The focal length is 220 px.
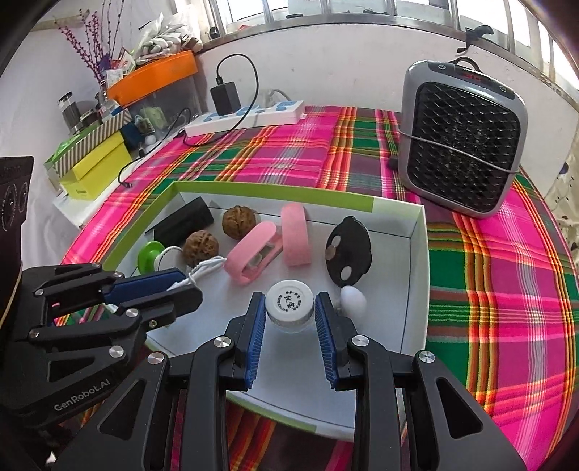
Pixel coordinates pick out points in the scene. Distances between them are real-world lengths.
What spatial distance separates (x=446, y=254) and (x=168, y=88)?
0.636 m

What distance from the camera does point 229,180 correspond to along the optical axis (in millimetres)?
251

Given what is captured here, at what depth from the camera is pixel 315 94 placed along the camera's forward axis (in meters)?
0.430

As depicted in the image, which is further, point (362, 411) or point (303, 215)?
point (303, 215)

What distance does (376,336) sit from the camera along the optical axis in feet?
0.389

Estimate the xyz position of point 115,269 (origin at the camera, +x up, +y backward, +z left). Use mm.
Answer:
(-25, -160, 160)

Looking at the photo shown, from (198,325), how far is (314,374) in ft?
0.282

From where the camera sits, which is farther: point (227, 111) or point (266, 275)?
point (227, 111)

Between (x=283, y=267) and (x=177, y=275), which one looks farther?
(x=283, y=267)

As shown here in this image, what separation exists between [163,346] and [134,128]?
2.051 ft

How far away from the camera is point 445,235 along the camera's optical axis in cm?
15.5

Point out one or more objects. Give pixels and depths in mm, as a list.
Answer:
- small jar (290, 302): 115 mm
- box (418, 275): 118 mm

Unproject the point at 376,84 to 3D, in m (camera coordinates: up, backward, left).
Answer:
(0.334, -0.357, -0.187)

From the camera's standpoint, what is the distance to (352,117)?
13.43 inches

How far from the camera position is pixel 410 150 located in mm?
157

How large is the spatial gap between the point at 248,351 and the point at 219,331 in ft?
0.243

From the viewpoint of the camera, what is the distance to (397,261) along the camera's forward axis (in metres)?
0.148

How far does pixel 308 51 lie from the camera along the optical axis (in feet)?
1.158
